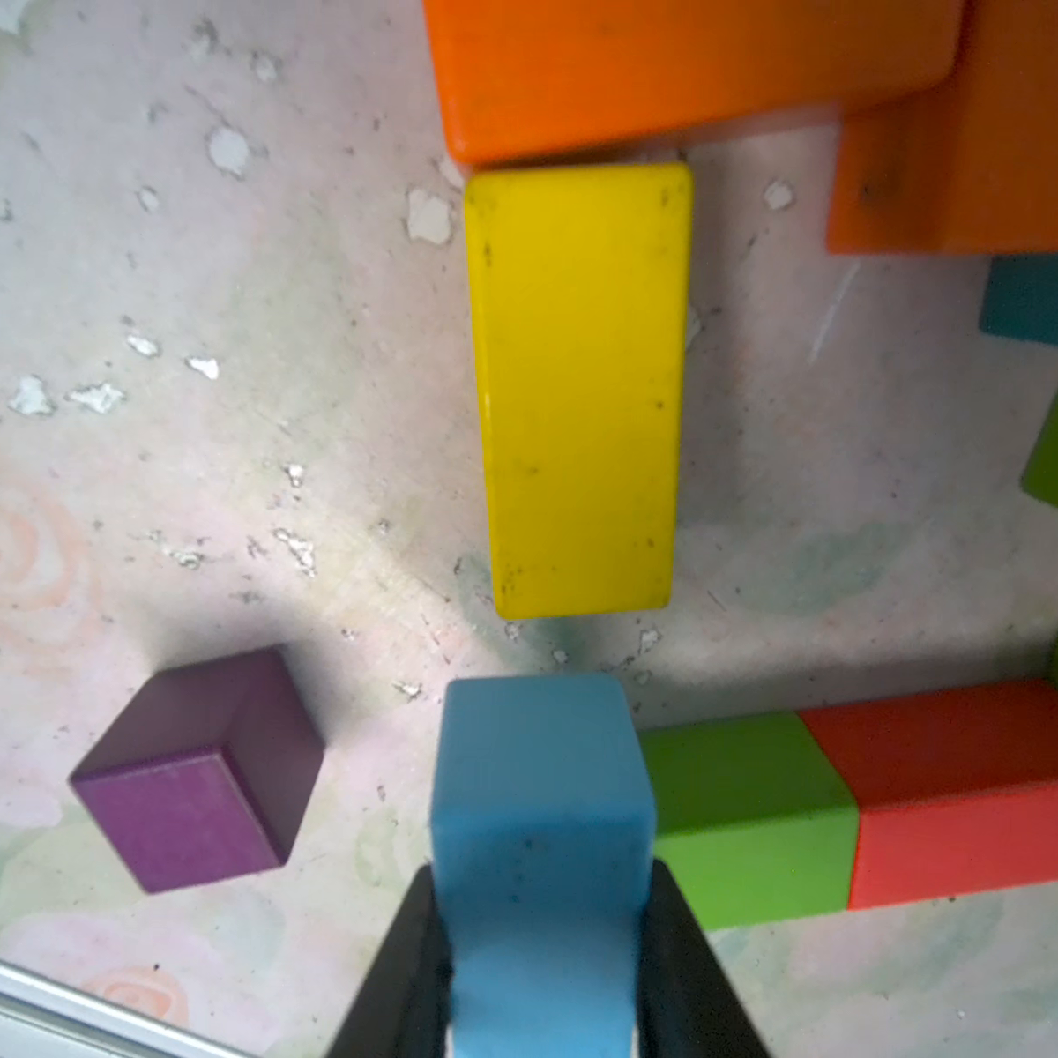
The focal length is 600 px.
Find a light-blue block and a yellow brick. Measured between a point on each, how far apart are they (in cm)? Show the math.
Light-blue block: pixel (540, 795), depth ≈ 7.8 cm
Yellow brick: pixel (575, 236), depth ≈ 7.3 cm
Difference in the image plane ≈ 6.6 cm
Depth difference = 7.8 - 7.3 = 0.5 cm
Total distance = sqrt(difference in the image plane^2 + depth difference^2) = sqrt(6.6^2 + 0.5^2) = 6.6 cm
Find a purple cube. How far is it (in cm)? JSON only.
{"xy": [193, 784], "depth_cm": 10.2}
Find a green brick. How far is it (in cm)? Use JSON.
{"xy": [757, 806], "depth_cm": 11.9}
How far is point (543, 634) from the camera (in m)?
0.129
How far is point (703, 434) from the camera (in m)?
0.113
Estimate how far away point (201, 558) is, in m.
0.116
